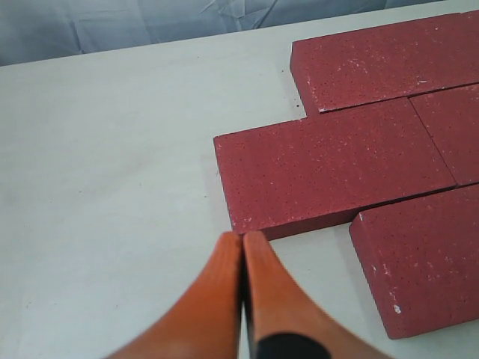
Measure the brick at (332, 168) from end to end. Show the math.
Physical size ~ 23.4 cm
Opposite edges: (224, 192), (434, 147)
Size in the image = sqrt((434 - 224)**2 + (192 - 147)**2) = 215 px
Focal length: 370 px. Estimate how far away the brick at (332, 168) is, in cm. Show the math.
Depth = focal length * physical size / size in the image = 370 * 23.4 / 215 = 40.3 cm
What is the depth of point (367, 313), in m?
0.374
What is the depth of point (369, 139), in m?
0.414
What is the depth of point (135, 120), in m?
0.496
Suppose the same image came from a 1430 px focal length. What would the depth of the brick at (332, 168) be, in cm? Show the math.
Depth = focal length * physical size / size in the image = 1430 * 23.4 / 215 = 155.6 cm
